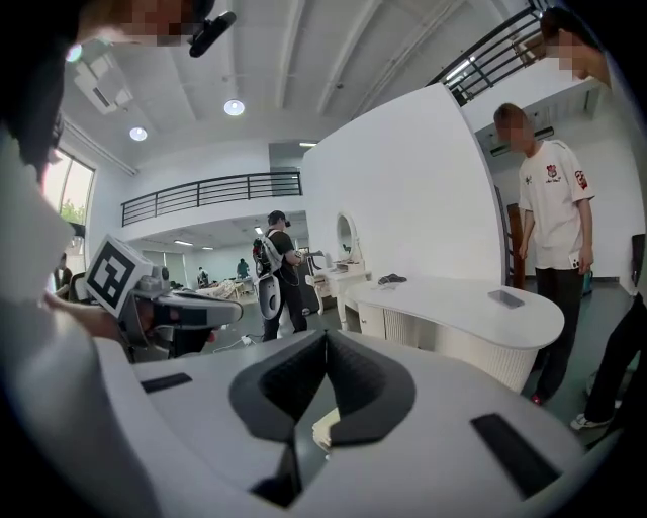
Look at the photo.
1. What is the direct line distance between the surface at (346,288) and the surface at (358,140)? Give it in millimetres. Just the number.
1724
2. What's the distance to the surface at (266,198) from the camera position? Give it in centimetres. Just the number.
419.8
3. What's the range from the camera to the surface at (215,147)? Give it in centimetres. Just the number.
375.7
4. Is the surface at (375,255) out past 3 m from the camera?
Nope
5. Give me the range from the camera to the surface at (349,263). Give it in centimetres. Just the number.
198.6
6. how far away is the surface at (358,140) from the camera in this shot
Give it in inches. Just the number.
59.6
